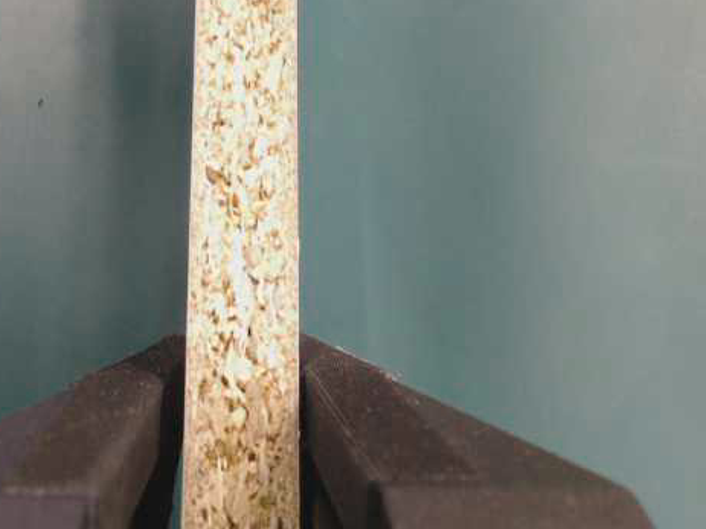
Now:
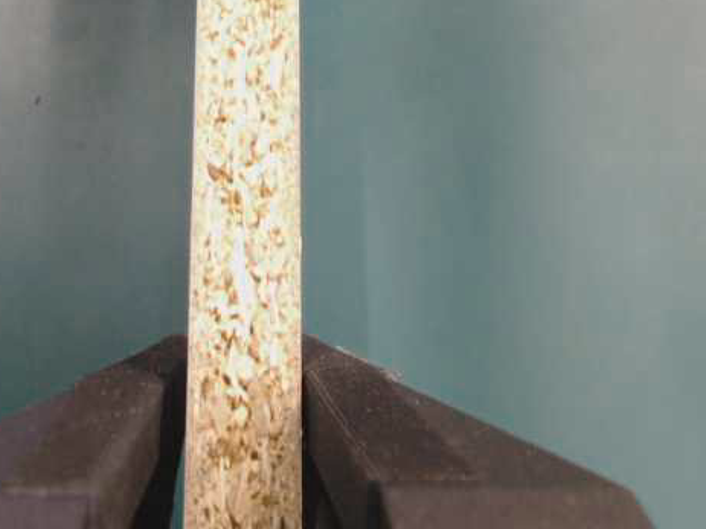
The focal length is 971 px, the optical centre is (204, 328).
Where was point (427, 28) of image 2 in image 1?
[429, 30]
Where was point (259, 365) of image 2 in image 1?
[257, 366]
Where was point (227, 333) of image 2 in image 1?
[225, 335]
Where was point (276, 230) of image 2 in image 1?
[274, 233]
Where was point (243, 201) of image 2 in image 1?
[241, 204]
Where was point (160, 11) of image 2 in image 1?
[162, 13]
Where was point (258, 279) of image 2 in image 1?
[256, 281]
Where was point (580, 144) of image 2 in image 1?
[581, 146]
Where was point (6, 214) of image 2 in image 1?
[7, 215]
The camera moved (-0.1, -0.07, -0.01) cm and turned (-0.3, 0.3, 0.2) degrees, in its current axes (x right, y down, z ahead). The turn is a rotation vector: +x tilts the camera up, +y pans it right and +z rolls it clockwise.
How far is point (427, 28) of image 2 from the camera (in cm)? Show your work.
Same point in image 1: (429, 30)
Lens distortion: small
Corrected for the turn = (429, 30) rotated by (0.3, -0.3, -0.2) degrees = (423, 24)
Parallax in x = 423 - 427 = -4 px, too small to triangulate
Depth by eye ~ 19.5 cm
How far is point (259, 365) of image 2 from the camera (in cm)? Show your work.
Same point in image 1: (257, 366)
Lens distortion: small
Corrected for the turn = (257, 366) rotated by (0.3, -0.3, -0.2) degrees = (252, 361)
Parallax in x = 252 - 259 = -7 px, too small to triangulate
Depth by eye ~ 13.7 cm
